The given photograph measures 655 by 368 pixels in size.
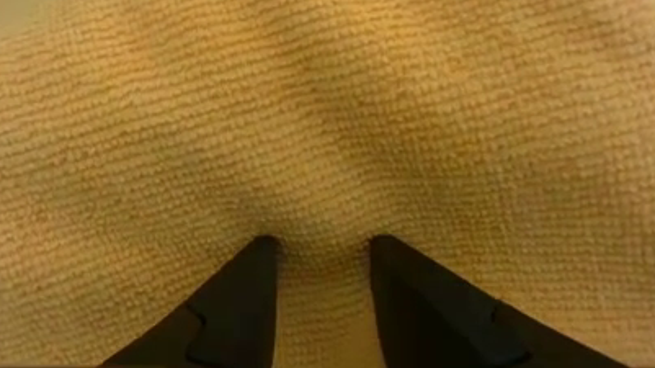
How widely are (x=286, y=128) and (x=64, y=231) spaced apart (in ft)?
0.161

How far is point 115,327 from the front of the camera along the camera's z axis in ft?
0.355

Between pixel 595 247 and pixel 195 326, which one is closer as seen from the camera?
pixel 195 326

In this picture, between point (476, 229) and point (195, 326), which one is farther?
point (476, 229)

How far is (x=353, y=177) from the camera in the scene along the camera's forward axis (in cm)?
10.4

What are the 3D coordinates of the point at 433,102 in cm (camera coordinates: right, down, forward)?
(1.9, -1.5, 9.7)

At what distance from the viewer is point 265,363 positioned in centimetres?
8.3

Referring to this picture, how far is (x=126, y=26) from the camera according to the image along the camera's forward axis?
96mm

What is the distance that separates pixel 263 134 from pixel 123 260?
0.128ft

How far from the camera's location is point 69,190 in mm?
99

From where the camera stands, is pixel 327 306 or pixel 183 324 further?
pixel 327 306

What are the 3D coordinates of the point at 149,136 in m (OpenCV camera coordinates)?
(-0.034, -0.009, 0.097)

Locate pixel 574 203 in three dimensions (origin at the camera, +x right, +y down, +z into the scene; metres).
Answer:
(0.046, 0.004, 0.103)

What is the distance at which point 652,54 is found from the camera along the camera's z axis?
0.098 meters

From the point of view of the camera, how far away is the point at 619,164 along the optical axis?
9.9 centimetres

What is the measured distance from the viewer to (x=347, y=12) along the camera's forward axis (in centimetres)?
9.5

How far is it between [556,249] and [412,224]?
28 millimetres

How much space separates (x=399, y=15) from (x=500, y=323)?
5.6cm

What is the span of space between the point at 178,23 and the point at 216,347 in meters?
0.062

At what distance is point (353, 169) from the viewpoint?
0.103 meters

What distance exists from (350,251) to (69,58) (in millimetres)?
66
